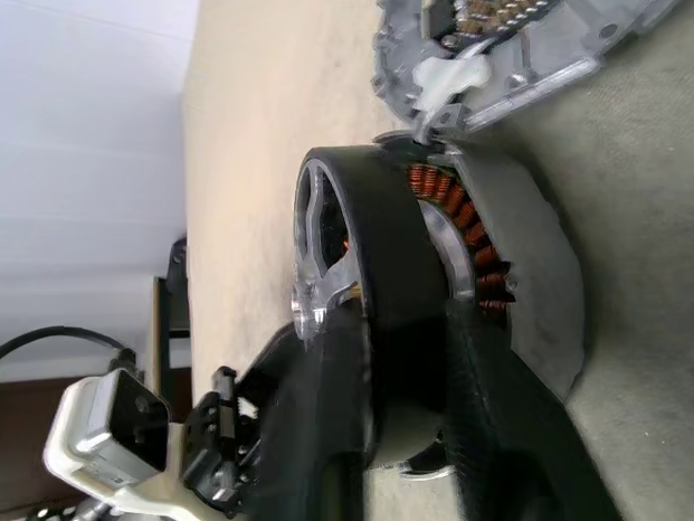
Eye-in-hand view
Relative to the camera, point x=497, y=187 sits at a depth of one hundred three millimetres.
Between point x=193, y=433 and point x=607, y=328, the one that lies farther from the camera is point x=193, y=433.
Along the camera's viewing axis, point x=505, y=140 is one hundred twenty-seven millimetres out.
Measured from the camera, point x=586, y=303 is one hundred six millimetres away.
